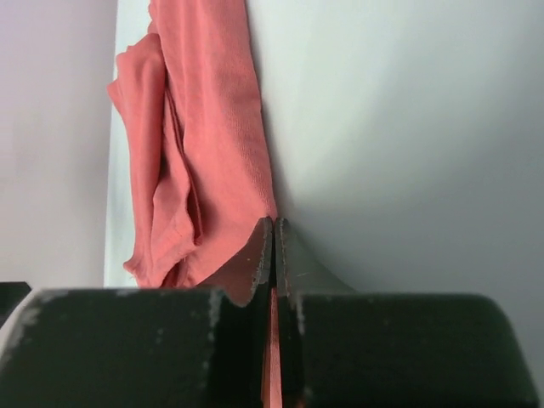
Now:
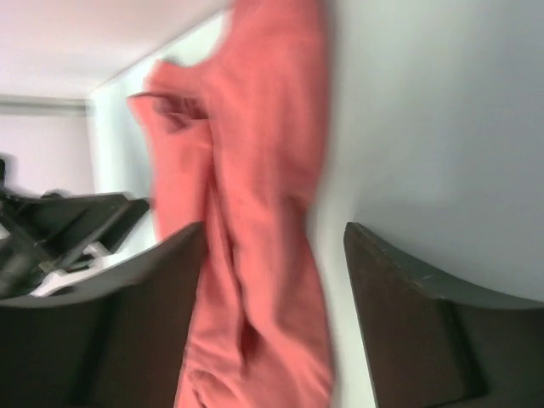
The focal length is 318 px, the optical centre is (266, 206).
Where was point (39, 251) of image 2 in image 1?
out of view
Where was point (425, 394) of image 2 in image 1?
on the gripper
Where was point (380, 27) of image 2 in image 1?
out of view
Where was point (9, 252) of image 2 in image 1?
out of view
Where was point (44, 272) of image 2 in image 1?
out of view
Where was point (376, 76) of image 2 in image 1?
out of view
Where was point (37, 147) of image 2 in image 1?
out of view
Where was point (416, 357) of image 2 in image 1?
on the gripper
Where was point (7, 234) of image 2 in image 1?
out of view
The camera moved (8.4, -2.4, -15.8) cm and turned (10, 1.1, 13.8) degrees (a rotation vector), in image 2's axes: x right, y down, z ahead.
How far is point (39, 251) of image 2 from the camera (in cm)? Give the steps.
Same point in image 1: out of view, so can't triangulate
Depth ≈ 28.4 cm
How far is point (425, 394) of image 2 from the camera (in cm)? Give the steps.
Same point in image 1: it moves with the camera, so can't triangulate
Depth ≈ 7.6 cm
